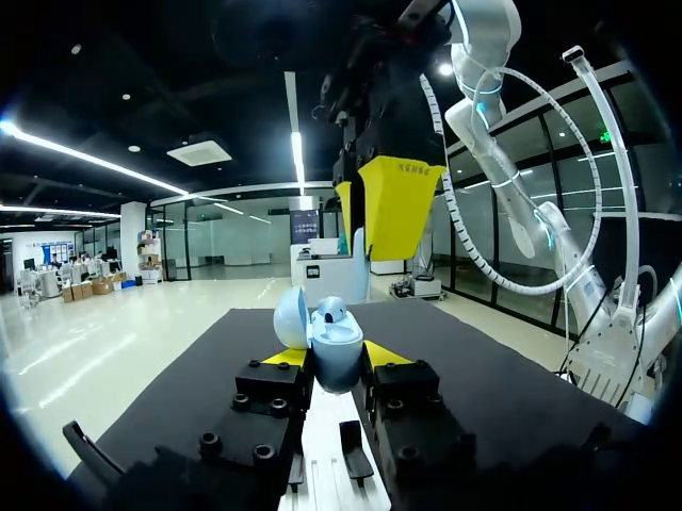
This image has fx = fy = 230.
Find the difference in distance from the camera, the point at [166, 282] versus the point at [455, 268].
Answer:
About 0.96 metres.
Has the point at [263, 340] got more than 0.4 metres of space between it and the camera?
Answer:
Yep.
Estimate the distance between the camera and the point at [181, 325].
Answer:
About 2.09 metres.
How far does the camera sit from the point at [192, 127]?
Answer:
About 2.36 metres.
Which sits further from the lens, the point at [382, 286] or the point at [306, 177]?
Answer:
The point at [306, 177].
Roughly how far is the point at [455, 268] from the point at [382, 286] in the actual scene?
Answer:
About 1.35 metres.
